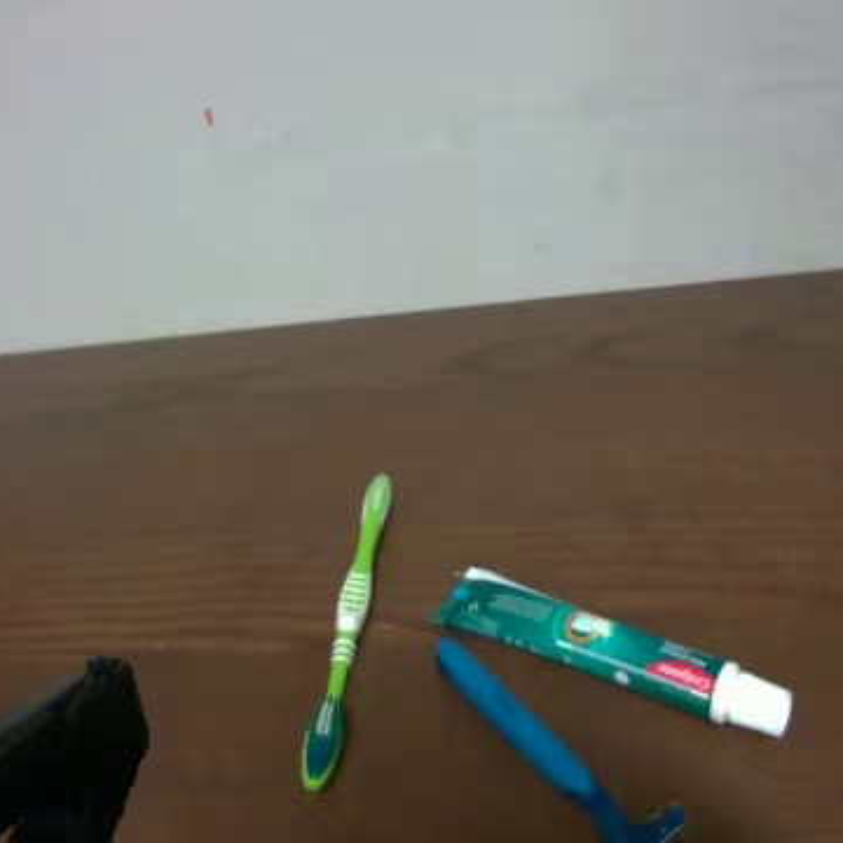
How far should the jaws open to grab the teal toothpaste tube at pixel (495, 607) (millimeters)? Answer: 21 millimeters.
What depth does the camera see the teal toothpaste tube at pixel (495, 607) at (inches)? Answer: 12.4 inches.
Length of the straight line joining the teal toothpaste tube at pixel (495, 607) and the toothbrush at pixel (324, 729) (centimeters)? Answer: 8.2 centimeters.
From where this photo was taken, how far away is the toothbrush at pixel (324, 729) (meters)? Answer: 0.276 meters.
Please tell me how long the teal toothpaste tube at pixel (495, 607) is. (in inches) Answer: 5.5 inches.
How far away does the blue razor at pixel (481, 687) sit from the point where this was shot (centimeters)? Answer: 28.0 centimeters.
